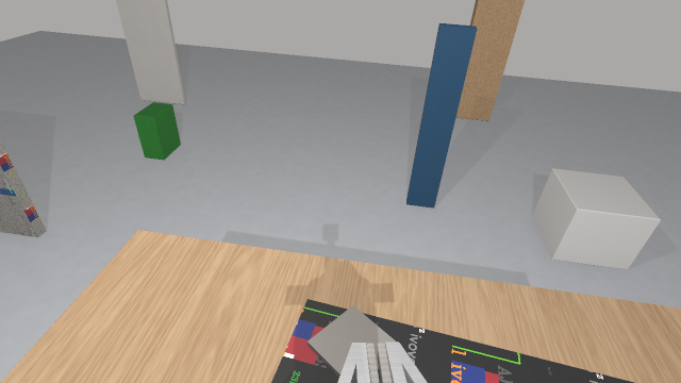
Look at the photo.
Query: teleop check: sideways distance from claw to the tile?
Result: The left-right offset of the tile with respect to the end effector is 13 mm left.
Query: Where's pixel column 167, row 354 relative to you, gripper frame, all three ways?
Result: The displacement from the fingertips to pixel column 167, row 354 in the end-effector frame is 211 mm left, 184 mm down and 298 mm forward.
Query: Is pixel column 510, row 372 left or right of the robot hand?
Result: To center on pixel column 510, row 372, the arm must translate right.
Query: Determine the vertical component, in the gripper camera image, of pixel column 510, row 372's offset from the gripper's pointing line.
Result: To bring the jaws onto pixel column 510, row 372 vertically in the wrist view, the gripper should travel 207 mm down.
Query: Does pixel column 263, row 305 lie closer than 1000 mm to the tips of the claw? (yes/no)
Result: yes
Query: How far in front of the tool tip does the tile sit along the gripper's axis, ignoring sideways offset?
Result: Only counting the approach direction, the tile is forward of the fingertip plane by 324 mm.
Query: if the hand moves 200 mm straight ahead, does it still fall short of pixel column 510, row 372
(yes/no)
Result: yes
